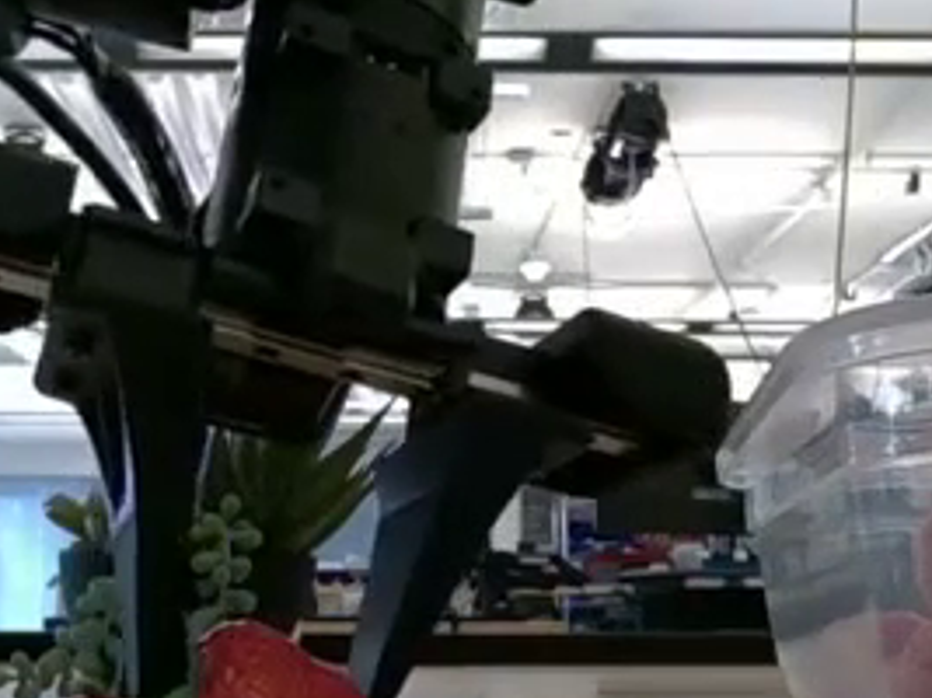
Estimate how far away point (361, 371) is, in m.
0.261
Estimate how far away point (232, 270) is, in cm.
23.5
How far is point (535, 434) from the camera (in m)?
0.240
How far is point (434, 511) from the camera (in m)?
0.236
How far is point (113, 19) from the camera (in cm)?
27.4
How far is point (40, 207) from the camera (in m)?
0.207
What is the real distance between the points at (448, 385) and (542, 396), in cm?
2.4
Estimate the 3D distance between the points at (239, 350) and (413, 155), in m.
0.079
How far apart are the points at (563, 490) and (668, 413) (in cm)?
5.8
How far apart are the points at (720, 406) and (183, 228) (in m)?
0.124
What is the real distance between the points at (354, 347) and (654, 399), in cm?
6.7
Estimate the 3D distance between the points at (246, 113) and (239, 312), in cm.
4.6
